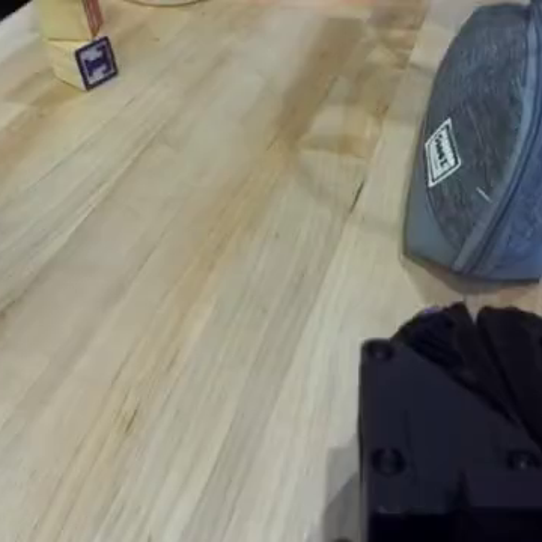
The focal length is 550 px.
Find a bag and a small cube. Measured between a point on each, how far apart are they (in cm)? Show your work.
Bag: pixel (494, 148), depth ~ 25.4 cm
Small cube: pixel (83, 59), depth ~ 36.3 cm
Difference in the image plane ~ 25.7 cm
Depth difference = 36.3 - 25.4 = 10.9 cm
Distance = sqrt(difference in the image plane**2 + depth difference**2) = sqrt(25.7**2 + 10.9**2) = 27.9 cm
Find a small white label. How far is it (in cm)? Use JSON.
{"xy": [444, 160], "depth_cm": 28.1}
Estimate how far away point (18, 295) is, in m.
0.265
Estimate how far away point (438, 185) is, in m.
0.278
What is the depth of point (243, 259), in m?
0.289
